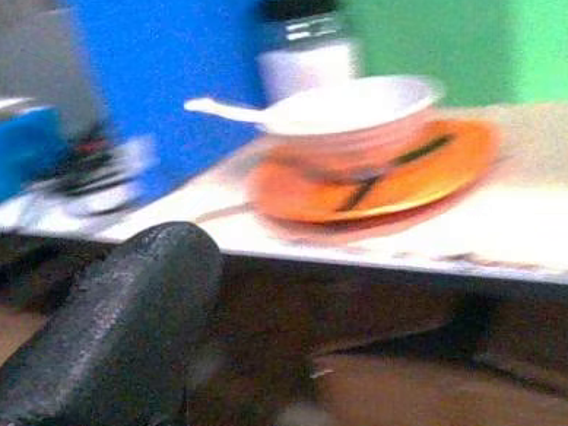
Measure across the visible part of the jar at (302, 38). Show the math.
Real span ≈ 10.2 cm
Edge pixels: (257, 52), (343, 26)
Apparent span = √((343 − 257)² + (52 − 26)²) = 90 px
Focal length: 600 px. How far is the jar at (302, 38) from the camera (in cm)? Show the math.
Distance = focal length × real span / apparent span = 600 × 10.2 / 90 = 68.0 cm
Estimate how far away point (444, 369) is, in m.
0.56
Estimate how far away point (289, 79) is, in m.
0.66
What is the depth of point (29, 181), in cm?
68.2
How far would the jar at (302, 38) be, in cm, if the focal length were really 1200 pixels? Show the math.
Distance = focal length × real span / apparent span = 1200 × 10.2 / 90 = 136.0 cm
